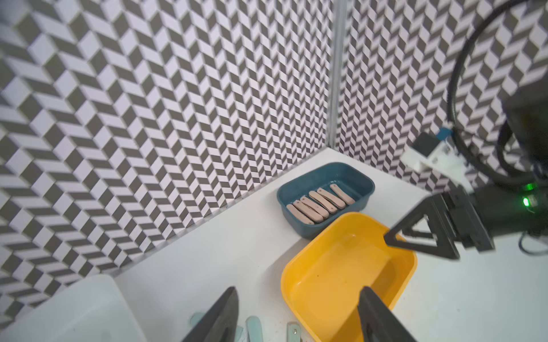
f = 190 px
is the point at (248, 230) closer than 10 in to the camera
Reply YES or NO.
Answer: NO
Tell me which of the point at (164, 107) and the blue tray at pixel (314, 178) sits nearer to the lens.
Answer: the point at (164, 107)
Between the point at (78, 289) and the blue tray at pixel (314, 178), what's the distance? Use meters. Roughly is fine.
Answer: around 0.54 m
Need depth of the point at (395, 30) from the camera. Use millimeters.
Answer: around 537 mm
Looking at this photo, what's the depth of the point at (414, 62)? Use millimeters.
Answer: around 540 mm
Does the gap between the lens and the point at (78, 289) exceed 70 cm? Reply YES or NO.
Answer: NO
